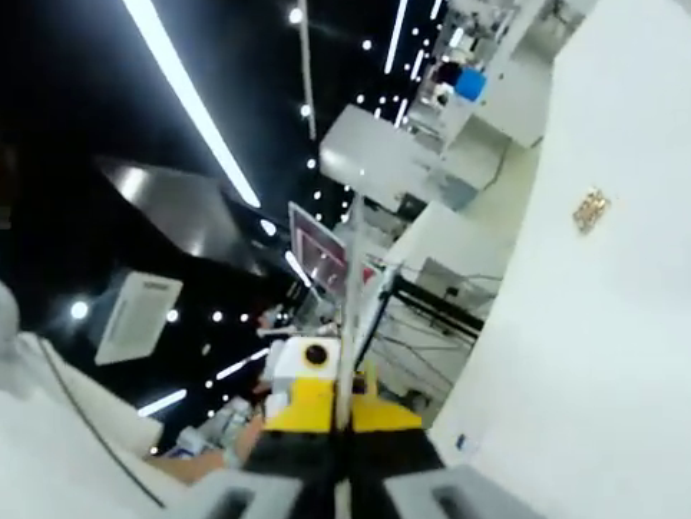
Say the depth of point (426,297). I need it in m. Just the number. 0.79
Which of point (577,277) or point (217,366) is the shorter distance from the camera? point (577,277)
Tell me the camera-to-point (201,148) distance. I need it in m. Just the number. 2.58
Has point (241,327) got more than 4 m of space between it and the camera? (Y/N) Y.
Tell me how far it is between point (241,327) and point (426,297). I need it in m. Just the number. 4.90
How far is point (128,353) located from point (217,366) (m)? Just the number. 2.86
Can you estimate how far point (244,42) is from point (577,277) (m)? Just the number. 3.06
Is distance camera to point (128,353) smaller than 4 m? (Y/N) Y.
